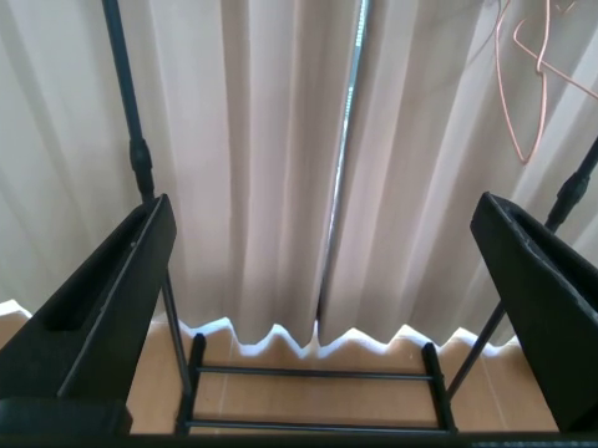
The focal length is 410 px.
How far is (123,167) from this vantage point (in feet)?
3.238

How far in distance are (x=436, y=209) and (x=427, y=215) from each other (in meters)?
0.038

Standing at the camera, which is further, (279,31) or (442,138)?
(442,138)

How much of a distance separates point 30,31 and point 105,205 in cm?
43.2

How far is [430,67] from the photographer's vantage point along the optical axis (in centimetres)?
79.1

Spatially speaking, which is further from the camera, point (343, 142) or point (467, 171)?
point (467, 171)

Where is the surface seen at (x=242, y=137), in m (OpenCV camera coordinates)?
(-0.119, -0.183, 0.869)

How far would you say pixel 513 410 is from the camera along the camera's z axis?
4.130 feet

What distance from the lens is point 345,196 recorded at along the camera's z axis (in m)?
0.947

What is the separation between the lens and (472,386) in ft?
4.308

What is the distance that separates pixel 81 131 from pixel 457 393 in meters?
1.289

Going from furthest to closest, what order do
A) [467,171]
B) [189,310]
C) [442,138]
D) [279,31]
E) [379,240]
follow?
[189,310]
[379,240]
[467,171]
[442,138]
[279,31]

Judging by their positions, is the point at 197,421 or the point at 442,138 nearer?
the point at 442,138

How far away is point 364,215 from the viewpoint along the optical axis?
1.029 metres

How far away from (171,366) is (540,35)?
4.271 feet

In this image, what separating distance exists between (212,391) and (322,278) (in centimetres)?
50.6

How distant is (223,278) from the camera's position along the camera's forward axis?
1.234m

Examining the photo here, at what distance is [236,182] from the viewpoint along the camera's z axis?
0.969 meters

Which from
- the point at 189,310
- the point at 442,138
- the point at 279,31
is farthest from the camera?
the point at 189,310

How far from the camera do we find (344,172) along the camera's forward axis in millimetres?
909

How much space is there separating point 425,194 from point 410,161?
0.288ft

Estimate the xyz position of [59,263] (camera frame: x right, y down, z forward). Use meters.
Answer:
(-0.731, 0.119, 1.248)

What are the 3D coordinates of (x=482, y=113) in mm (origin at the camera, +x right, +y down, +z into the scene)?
(396, -238, 887)
